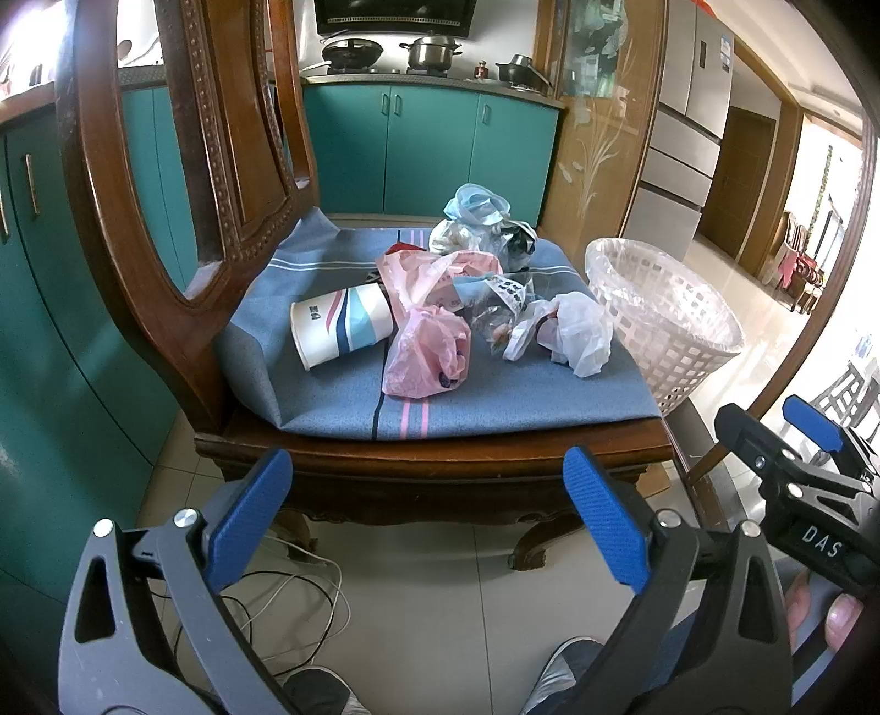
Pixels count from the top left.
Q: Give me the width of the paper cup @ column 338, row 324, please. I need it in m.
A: 0.086 m.
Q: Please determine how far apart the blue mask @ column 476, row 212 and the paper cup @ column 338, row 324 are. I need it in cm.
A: 21.5 cm.
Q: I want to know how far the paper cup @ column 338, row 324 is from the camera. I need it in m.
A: 0.276 m.
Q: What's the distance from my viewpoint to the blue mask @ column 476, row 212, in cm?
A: 36.9 cm.
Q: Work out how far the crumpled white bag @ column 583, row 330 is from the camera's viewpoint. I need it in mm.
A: 263 mm.
